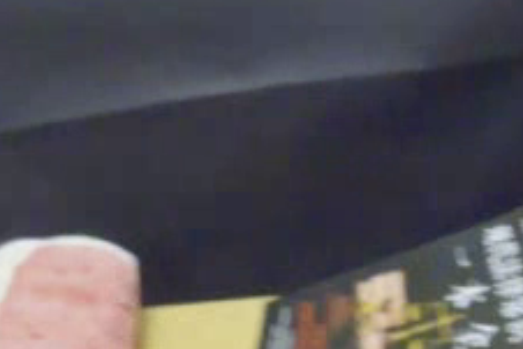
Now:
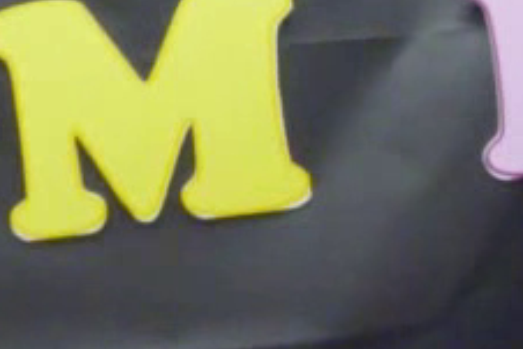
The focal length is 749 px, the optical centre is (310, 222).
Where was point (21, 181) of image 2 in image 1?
out of view
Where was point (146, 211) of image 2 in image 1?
out of view
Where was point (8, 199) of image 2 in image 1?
out of view
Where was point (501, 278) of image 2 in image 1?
out of view
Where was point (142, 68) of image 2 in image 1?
out of view
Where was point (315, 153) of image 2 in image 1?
out of view
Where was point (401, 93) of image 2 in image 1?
out of view
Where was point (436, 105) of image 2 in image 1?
out of view
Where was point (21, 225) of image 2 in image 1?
out of view
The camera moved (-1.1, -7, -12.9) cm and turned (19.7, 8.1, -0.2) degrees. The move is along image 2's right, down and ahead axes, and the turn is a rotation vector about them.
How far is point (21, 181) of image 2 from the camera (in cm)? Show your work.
Same point in image 1: out of view, so can't triangulate
Estimated depth ≈ 82.3 cm
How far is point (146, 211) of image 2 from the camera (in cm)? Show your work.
Same point in image 1: out of view, so can't triangulate
Estimated depth ≈ 84.8 cm
